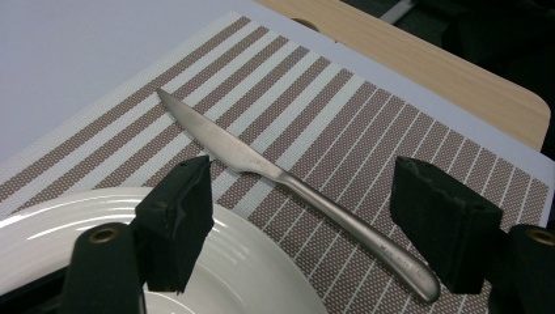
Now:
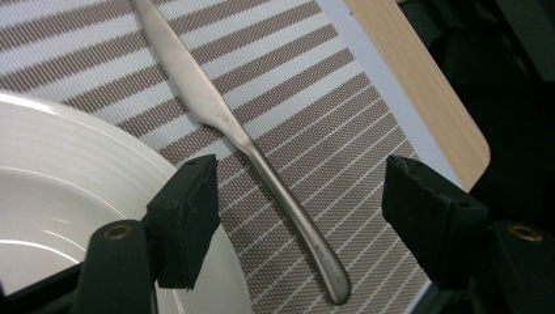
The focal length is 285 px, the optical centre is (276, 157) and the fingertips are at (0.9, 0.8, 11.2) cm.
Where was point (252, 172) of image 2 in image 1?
[296, 198]
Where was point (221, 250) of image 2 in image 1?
[276, 268]
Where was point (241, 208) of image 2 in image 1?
[297, 233]
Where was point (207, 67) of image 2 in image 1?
[231, 128]
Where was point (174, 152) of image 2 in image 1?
[225, 203]
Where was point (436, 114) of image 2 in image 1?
[461, 89]
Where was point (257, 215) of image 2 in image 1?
[313, 235]
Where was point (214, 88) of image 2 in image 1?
[240, 141]
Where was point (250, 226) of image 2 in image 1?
[311, 247]
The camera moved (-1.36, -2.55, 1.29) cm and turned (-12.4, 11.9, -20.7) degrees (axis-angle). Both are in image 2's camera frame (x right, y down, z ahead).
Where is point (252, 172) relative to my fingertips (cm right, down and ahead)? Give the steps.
Same point in image 1: (296, 198)
Lens distortion: small
Corrected for the turn = (296, 198) rotated by (12.4, -11.9, 20.7) degrees = (233, 131)
Disparity in y = 131 − 172 = -41 px
Pixels from centre = 131 − 157 = -26 px
Depth = (focal length × move down − pixels from centre × move ahead) / disparity = (285 × (-2.55) − (-26) × 1.29) / (-41) = (-726.75 − (-33.54)) / (-41) = -693.21 / (-41) = 16.9 cm
Right of the camera = (x − centre x) × depth / focal length = (252 − 276) × 16.9 / 285 = -1.4 cm
Down from the camera = (y − centre y) × depth / focal length = (172 − 157) × 16.9 / 285 = 0.9 cm
Offset = (right, down, depth) − fingertips = (-1.4, 0.9, 16.9) − (0.9, 0.8, 11.2) = (-2.3, 0.1, 5.7) cm
Would closing now pinch that exact spot? no
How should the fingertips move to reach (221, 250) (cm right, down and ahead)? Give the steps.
Same point in image 1: (276, 268)
Lens distortion: small
Corrected for the turn = (276, 268) rotated by (12.4, -11.9, 20.7) degrees = (191, 188)
Disparity in y = 188 − 250 = -62 px
Pixels from centre = 188 − 157 = 31 px
Depth = (focal length × move down − pixels from centre × move ahead) / disparity = (285 × (-2.55) − 31 × 1.29) / (-62) = (-726.75 − 39.99) / (-62) = -766.74 / (-62) = 12.4 cm
Right of the camera = (x − centre x) × depth / focal length = (221 − 276) × 12.4 / 285 = -2.4 cm
Down from the camera = (y − centre y) × depth / focal length = (250 − 157) × 12.4 / 285 = 4.0 cm
Offset = (right, down, depth) − fingertips = (-2.4, 4.0, 12.4) − (0.9, 0.8, 11.2) = (-3.3, 3.2, 1.2) cm
Would closing now pinch that exact spot? no
